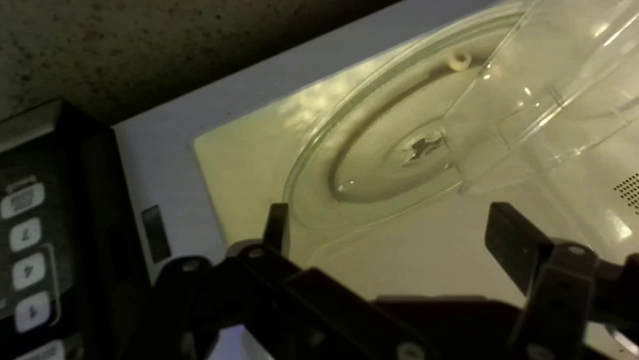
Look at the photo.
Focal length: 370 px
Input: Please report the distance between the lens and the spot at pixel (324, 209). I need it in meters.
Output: That's 0.348 meters.
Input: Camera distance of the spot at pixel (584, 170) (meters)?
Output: Estimated at 0.393 meters.
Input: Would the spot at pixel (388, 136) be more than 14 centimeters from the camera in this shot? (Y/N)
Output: Y.
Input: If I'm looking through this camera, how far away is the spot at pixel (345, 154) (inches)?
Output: I'd say 10.9 inches.
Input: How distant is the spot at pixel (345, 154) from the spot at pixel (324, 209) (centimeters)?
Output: It's about 8.7 centimeters.
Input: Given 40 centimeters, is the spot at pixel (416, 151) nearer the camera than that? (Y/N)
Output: Y.
